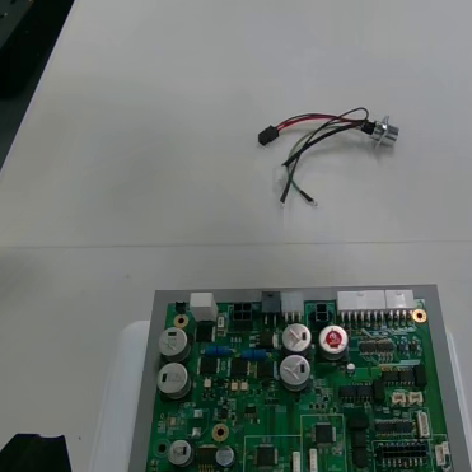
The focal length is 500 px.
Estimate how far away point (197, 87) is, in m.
0.682
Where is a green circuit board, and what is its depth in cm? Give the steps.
Pixel: (359, 451)
Endpoints: (152, 426), (444, 420)
Span in pixels = sqrt((444 - 152)^2 + (426 - 420)^2) = 292 px
Physical span ≈ 17.2 cm
Depth = focal length * physical span / span in pixels = 500 * 17.2 / 292 = 29.5 cm
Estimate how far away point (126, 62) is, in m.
0.718
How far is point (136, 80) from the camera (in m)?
0.693
